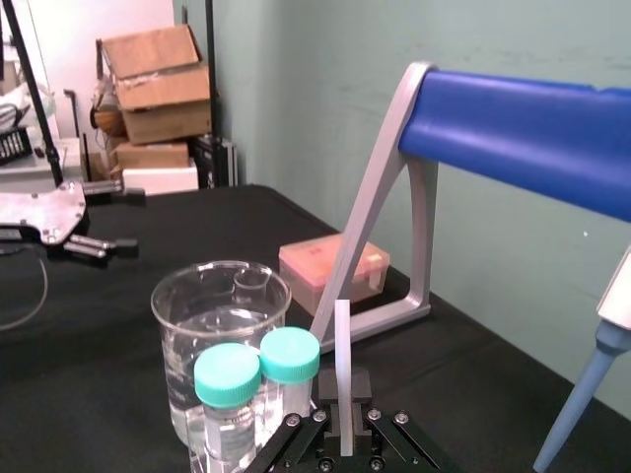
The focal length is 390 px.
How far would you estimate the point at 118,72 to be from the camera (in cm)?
159.5

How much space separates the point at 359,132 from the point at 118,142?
61.48 inches

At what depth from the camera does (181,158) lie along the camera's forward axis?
5.639 ft

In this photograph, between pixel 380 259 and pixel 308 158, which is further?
pixel 308 158

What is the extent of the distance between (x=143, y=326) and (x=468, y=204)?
0.608 meters

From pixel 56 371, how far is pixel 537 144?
1.418 feet

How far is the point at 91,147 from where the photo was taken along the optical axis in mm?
2383

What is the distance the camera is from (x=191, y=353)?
23.8 centimetres

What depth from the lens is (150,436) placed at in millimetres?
296

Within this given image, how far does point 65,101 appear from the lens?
2.242 metres

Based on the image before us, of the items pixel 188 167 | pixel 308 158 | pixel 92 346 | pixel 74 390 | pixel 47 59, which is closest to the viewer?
pixel 74 390

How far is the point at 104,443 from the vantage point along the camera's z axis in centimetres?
28.8

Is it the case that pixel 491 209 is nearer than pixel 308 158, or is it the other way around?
pixel 491 209

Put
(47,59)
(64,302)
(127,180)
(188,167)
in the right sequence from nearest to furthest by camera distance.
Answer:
(64,302)
(127,180)
(188,167)
(47,59)

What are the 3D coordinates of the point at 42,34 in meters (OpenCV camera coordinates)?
(-1.507, -1.134, 2.099)

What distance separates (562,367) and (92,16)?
106.65 inches

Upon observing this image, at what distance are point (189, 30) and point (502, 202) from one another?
1.558 m

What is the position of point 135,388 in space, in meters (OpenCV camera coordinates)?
(-0.161, 0.128, 0.336)

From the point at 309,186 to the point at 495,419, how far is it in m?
1.031

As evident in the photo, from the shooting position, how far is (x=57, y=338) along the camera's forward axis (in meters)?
0.388

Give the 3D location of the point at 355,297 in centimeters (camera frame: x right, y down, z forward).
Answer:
(4.5, 6.7, 48.1)

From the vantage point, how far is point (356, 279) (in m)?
0.467

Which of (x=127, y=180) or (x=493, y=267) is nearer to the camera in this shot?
(x=493, y=267)
